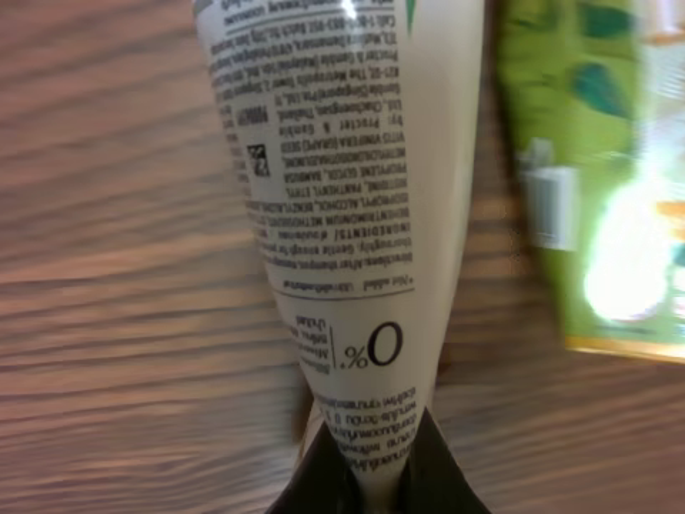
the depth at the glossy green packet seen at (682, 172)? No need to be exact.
Close to 4 inches.
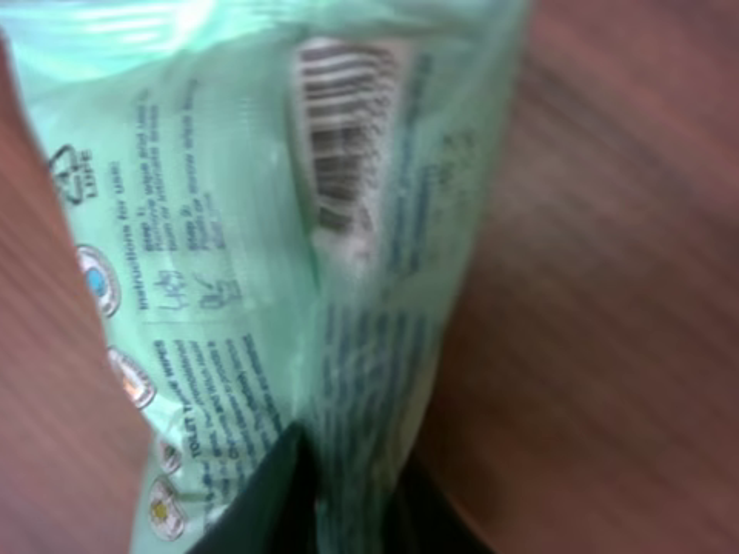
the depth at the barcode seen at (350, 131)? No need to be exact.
Close to 4 inches.
